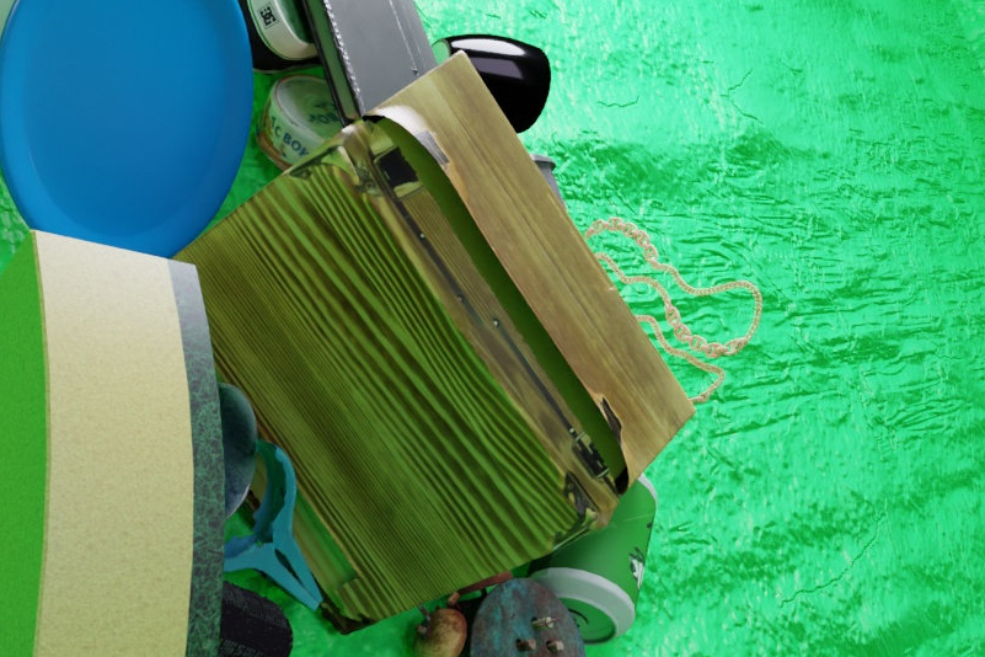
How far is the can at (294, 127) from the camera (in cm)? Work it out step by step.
Endpoints: (256, 139), (330, 93)
Actual size ≈ 6.8 cm
Apparent size = sqrt((330 - 256)^2 + (139 - 93)^2) = 87 px
Focal length ≈ 1130 px
Depth = focal length * actual size / apparent size = 1130 * 6.8 / 87 = 88.3 cm
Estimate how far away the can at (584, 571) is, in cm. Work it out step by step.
Endpoints: (530, 578), (651, 483)
Actual size ≈ 12.4 cm
Apparent size = sqrt((651 - 530)^2 + (578 - 483)^2) = 154 px
Depth = focal length * actual size / apparent size = 1130 * 12.4 / 154 = 91.0 cm
